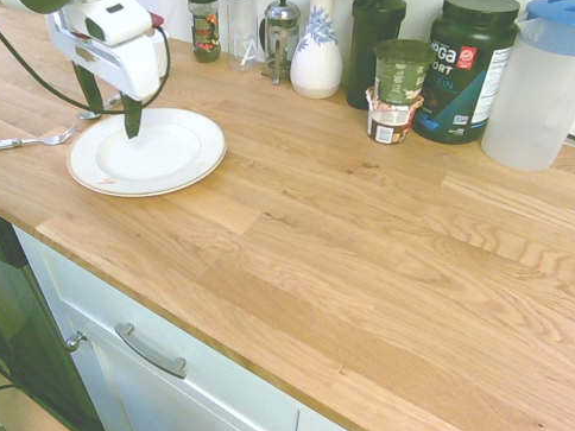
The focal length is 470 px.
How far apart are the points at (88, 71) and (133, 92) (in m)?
0.14
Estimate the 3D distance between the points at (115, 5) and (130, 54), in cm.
5.9
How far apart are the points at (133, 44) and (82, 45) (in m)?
0.10
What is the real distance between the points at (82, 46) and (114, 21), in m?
0.10
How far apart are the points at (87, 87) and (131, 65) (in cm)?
16.5
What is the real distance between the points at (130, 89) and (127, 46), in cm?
5.8
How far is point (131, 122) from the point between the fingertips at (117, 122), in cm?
6.3
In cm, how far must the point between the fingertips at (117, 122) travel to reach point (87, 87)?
6.6
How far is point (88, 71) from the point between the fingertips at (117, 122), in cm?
8.4
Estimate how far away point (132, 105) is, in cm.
63.9
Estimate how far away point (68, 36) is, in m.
0.63
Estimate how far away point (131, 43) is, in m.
0.56
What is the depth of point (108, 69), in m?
0.60
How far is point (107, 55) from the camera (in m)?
0.59
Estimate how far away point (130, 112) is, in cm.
64.5
